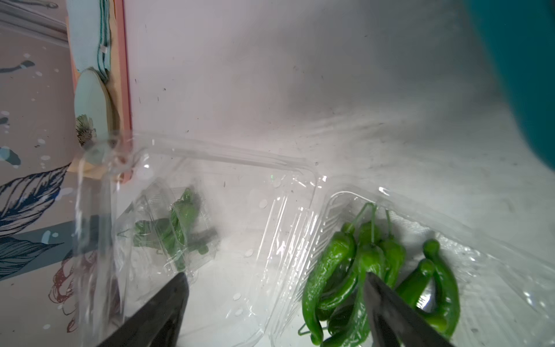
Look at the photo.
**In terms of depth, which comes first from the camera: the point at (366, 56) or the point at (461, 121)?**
point at (461, 121)

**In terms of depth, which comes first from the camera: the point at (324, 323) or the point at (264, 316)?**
point at (324, 323)

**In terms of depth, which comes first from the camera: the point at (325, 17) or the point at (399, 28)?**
point at (399, 28)

